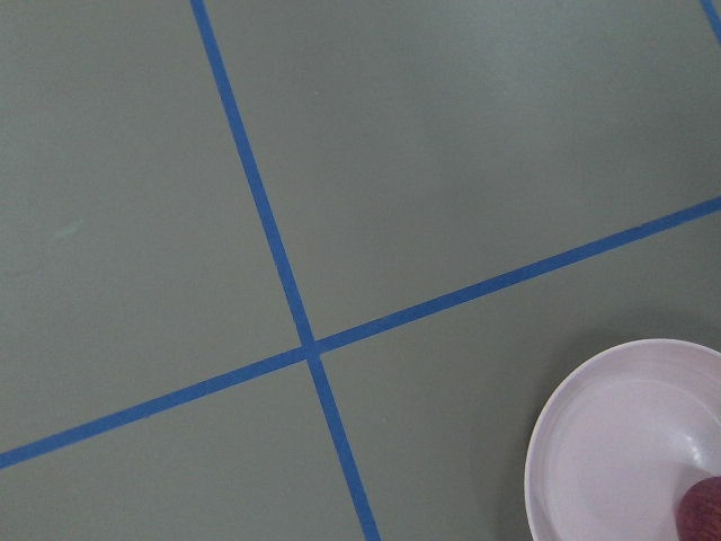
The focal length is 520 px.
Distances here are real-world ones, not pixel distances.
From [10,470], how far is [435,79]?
42.2 cm

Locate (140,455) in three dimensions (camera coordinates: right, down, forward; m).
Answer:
(-0.154, 0.128, 0.365)

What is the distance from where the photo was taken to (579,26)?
0.426m

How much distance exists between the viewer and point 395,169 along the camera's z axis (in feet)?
1.322

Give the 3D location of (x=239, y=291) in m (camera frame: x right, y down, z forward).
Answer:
(-0.089, 0.014, 0.384)

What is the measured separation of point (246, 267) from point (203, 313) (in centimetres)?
4.5

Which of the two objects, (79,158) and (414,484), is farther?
(79,158)

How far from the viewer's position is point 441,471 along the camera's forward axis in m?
0.371

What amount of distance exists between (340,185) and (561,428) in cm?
23.9

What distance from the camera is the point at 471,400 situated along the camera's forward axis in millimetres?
379

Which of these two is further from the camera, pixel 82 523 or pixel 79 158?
pixel 79 158

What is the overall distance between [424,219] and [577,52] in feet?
0.620

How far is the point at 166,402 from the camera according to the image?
1.217 ft

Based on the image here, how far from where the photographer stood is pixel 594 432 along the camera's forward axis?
373mm

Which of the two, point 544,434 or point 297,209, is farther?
point 297,209

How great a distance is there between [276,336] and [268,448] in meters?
0.078

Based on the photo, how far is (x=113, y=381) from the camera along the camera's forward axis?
37.1cm

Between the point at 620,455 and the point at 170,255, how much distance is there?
356 millimetres

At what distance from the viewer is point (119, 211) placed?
39.0cm

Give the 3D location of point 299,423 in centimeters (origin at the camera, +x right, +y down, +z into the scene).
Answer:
(-4.4, 10.7, 37.2)

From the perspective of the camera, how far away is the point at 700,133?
1.364 feet
